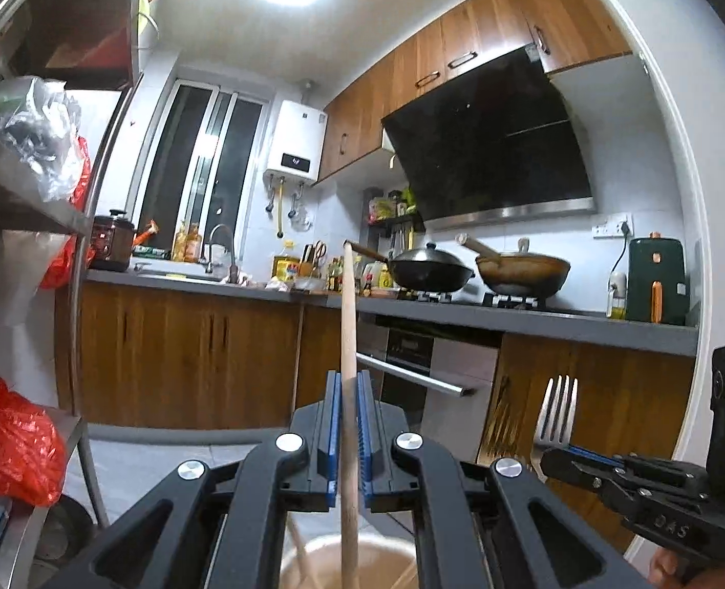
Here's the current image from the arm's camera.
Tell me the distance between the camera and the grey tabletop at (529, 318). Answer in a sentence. From the viewpoint of this photo, the grey tabletop at (529, 318) is 21.8 inches away.
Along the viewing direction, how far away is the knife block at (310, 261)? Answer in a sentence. Measured from the camera, the knife block at (310, 261) is 77.2 inches away.
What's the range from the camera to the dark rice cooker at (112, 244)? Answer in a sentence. Along the camera's viewing axis, the dark rice cooker at (112, 244) is 43.4 inches out.
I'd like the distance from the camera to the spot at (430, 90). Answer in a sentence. The distance between the lens and the spot at (430, 90) is 44.4 inches.
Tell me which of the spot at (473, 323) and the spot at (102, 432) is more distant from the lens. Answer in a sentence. Comparing the spot at (102, 432) and the spot at (473, 323), the more distant object is the spot at (102, 432).
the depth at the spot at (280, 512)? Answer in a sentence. From where the picture was taken, the spot at (280, 512) is about 2.3 inches away.
